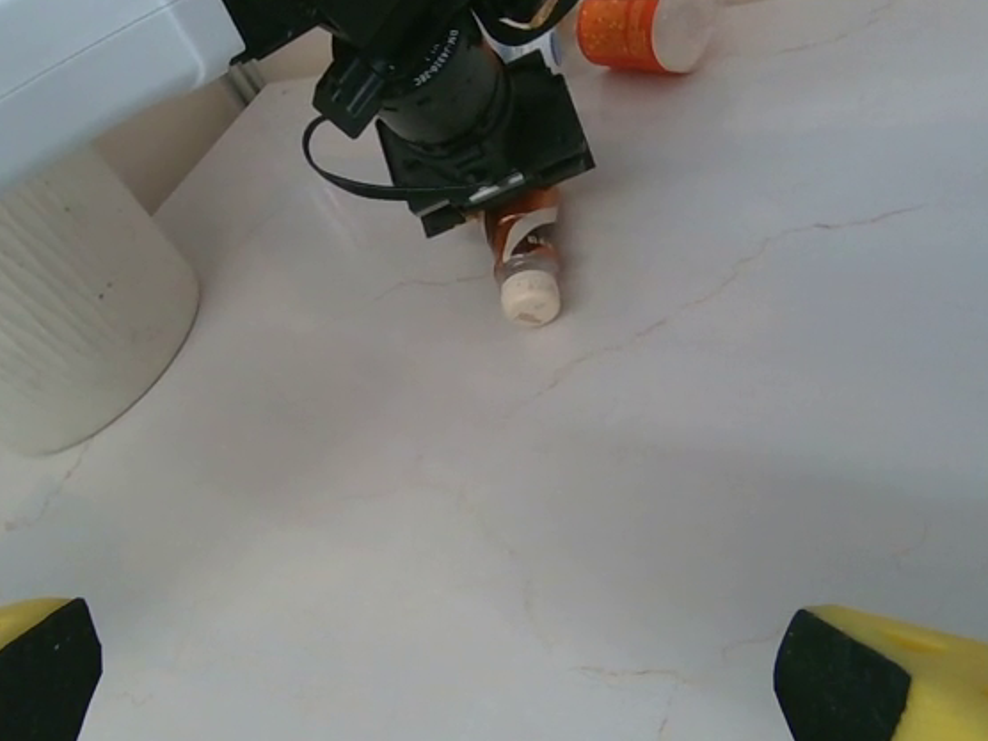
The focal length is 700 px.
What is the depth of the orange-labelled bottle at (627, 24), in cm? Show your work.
Physical span: about 9.6 cm
Edges: (574, 24), (715, 24)
Apparent span = 715 - 574 = 141 px
Distance from the camera = focal length * physical span / apparent span = 700 * 9.6 / 141 = 47.7 cm
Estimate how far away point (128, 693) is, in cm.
37.7
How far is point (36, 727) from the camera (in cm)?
8.2
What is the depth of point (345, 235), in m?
0.56
